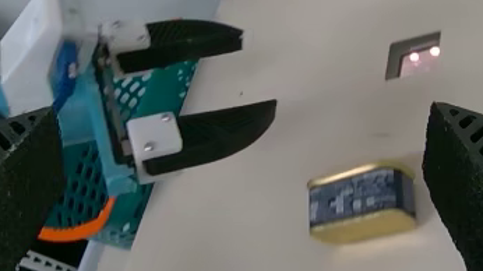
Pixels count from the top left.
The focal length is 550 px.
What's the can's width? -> Around 6.8 centimetres
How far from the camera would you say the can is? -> Around 47.8 centimetres
